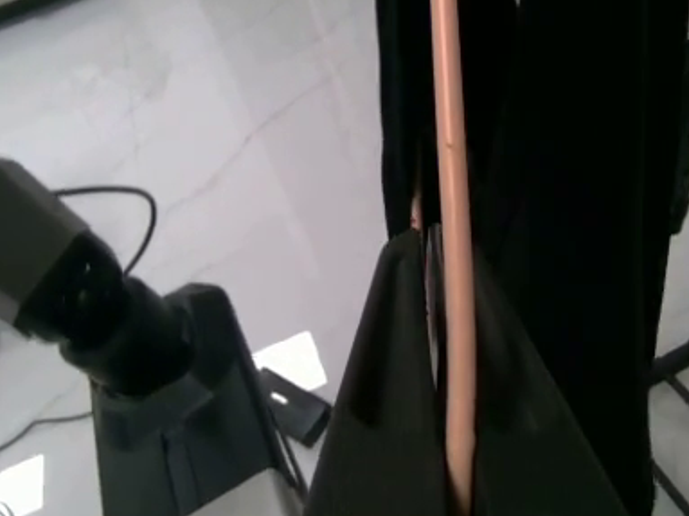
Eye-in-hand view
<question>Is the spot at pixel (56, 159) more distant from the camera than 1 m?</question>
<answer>yes</answer>
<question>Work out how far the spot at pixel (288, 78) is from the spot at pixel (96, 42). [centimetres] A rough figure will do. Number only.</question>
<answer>129</answer>
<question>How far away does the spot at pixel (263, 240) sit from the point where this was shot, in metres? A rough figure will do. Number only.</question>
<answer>1.69</answer>
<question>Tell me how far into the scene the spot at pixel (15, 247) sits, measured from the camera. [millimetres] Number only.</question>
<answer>378</answer>
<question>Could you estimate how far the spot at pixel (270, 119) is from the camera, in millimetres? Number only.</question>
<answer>2065</answer>
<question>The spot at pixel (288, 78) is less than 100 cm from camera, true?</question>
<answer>no</answer>
